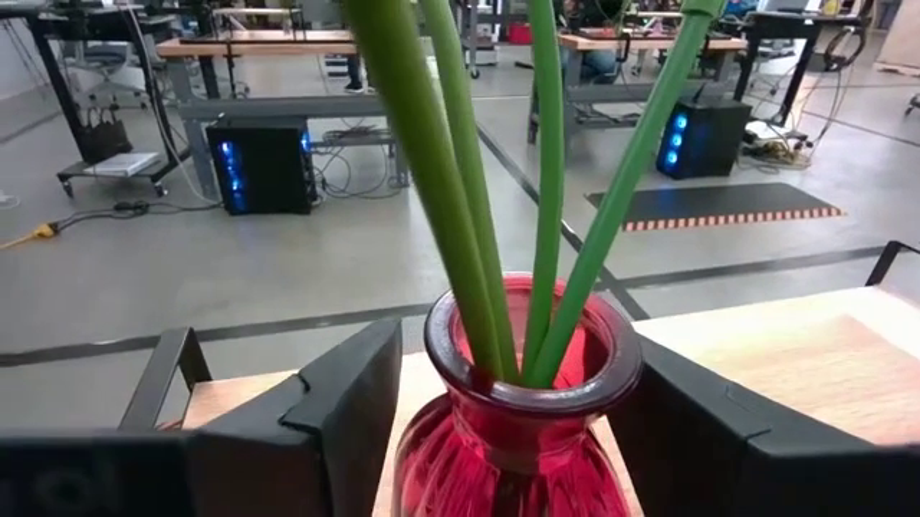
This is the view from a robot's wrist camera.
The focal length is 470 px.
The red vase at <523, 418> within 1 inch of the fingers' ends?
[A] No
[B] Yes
A
